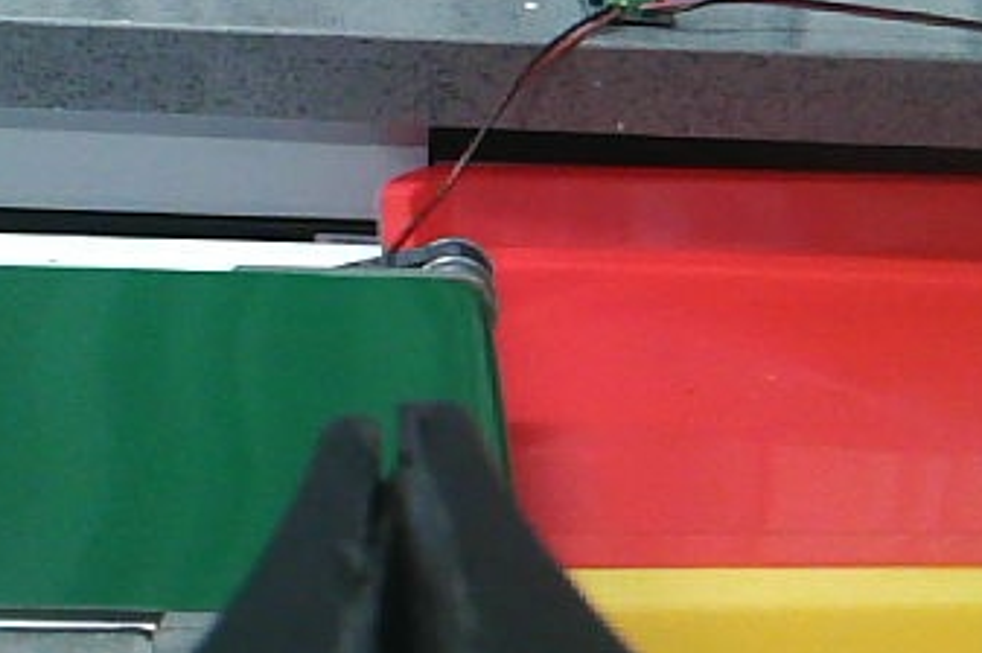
- Is the red tray at (861, 371) left or right of the gripper, and by how much in centimetres?
- 16.8 centimeters right.
- How far forward along the tool axis does the red tray at (861, 371) sit relative to the gripper's fingertips in centimetres?
- 36.2 centimeters.
